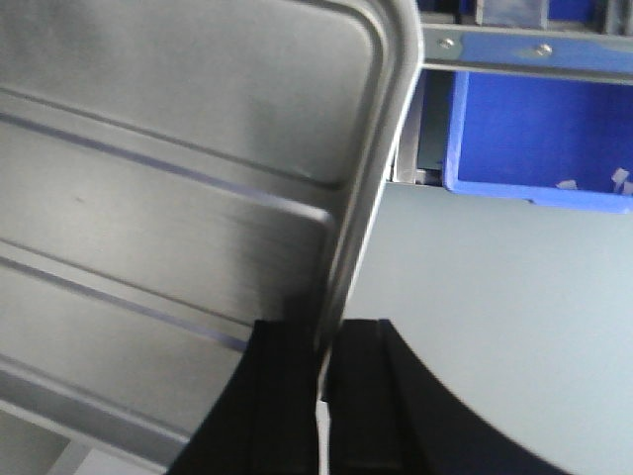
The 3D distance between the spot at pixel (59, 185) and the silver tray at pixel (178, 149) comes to 3.7 centimeters.
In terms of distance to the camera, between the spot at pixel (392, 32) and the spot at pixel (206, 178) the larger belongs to the spot at pixel (206, 178).
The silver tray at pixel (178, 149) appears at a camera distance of 12.4 centimeters.
